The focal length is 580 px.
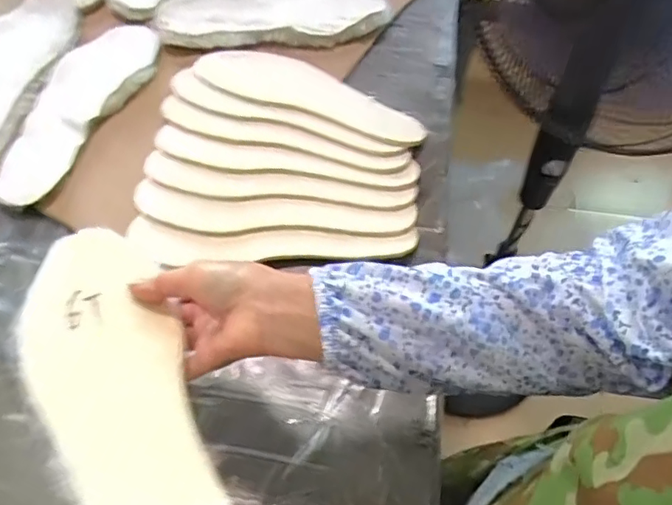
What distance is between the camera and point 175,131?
0.619 meters

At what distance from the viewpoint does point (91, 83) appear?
658 mm

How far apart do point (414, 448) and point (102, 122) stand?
1.563ft

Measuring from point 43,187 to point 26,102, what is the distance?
12.0 centimetres

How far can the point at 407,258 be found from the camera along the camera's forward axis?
56.5cm

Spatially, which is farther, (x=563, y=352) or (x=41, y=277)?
(x=41, y=277)

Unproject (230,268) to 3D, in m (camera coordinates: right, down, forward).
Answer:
(-0.068, 0.010, 0.370)

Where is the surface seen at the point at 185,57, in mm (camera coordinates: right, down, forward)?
(-180, -234, 692)

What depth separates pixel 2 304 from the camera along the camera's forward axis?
531 millimetres

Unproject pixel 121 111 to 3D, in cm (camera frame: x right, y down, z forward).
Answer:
(-24.6, -16.1, 65.9)

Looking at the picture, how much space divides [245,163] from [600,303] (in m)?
0.380

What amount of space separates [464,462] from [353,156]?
32.4 cm

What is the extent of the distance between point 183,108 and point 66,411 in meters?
0.392

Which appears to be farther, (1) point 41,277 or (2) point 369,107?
(2) point 369,107

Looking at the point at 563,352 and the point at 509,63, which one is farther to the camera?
the point at 509,63

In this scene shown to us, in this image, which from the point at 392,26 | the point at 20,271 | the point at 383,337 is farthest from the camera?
the point at 392,26

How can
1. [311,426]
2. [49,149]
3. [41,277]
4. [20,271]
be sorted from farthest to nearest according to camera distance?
[49,149]
[20,271]
[311,426]
[41,277]

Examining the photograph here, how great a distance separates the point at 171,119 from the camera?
0.634 metres

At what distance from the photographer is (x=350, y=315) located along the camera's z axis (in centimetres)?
34.7

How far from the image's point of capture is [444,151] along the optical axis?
0.647m

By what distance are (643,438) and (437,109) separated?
511 millimetres

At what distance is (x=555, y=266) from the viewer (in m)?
0.350

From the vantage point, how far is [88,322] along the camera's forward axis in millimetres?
378
